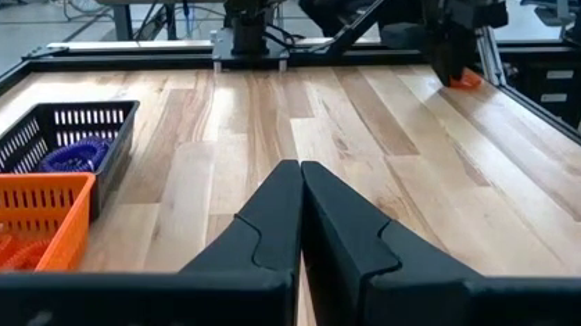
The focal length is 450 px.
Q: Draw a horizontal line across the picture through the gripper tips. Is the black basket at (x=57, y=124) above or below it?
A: Above
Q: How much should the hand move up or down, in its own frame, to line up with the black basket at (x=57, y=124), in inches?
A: 5 in down
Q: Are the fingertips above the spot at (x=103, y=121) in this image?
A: No
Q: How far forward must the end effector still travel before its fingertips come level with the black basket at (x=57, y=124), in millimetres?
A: Approximately 354 mm
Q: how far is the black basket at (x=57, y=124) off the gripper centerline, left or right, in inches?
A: 9 in left
